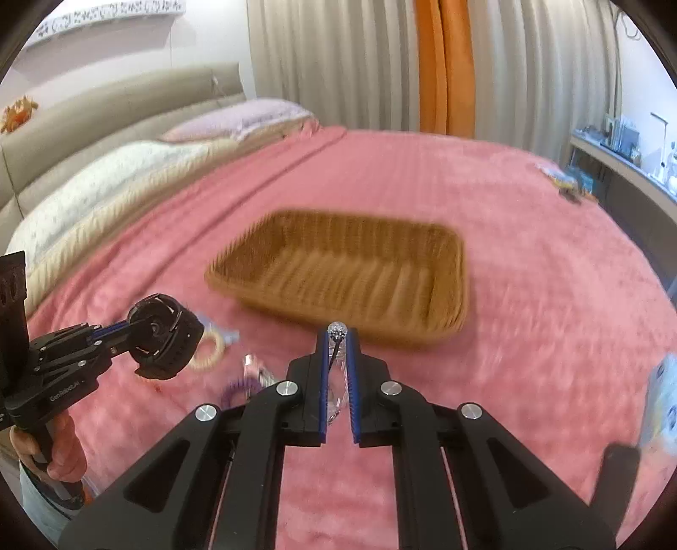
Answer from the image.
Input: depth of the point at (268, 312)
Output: 31.2 centimeters
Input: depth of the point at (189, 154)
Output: 65.8 centimeters
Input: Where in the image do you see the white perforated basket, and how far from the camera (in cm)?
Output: This image doesn't seem to have a white perforated basket in it.
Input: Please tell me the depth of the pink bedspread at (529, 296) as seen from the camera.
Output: 28.7 centimeters
